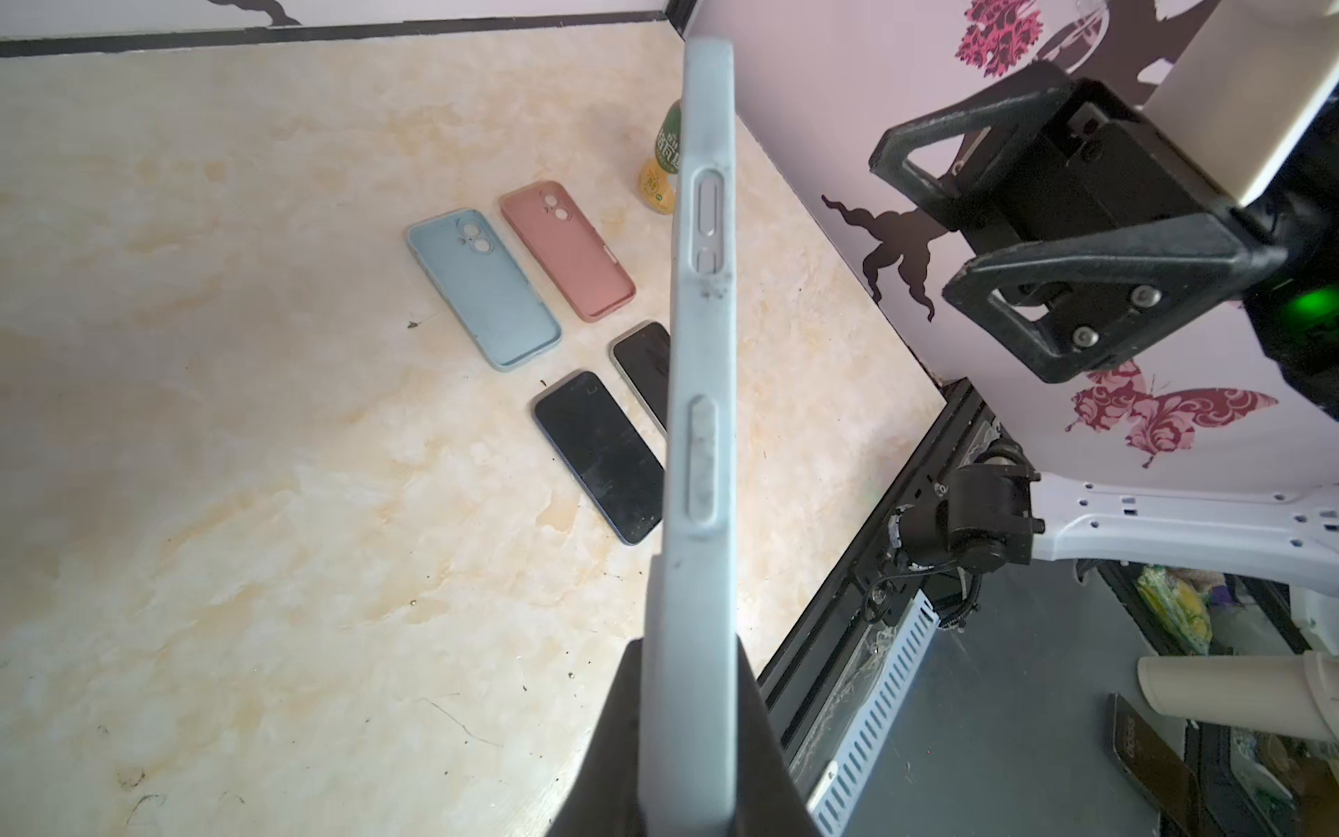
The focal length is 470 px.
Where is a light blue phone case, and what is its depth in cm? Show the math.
Location: (504, 315)
Edges: (436, 217), (533, 356)
Size in the image = sqrt((533 - 436)^2 + (356 - 217)^2) = 169 px
Real size ≈ 15.2 cm
Distance from the camera = focal length * real size / size in the image = 470 * 15.2 / 169 = 42.3 cm
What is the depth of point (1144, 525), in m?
0.383
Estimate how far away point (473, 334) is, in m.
0.413
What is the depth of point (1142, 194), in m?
0.170
